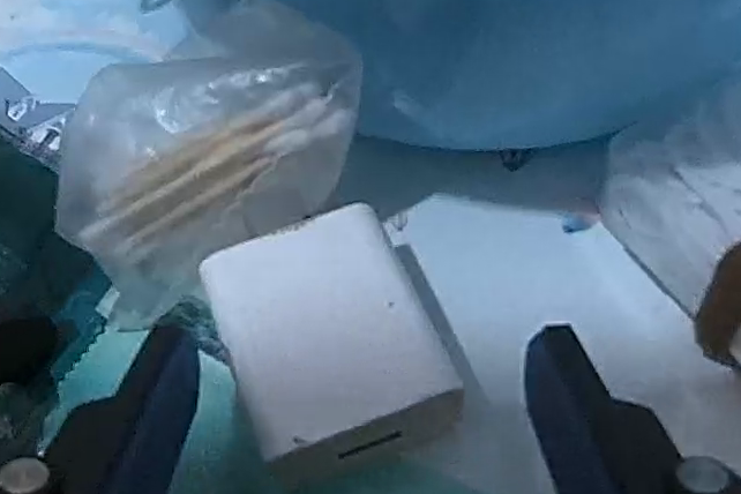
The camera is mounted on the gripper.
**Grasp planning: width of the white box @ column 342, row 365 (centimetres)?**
~3.7cm

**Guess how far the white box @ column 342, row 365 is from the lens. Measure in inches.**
~4.8in

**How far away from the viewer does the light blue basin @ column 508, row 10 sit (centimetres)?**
~12.4cm

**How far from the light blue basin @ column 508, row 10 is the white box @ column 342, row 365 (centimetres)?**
~7.0cm

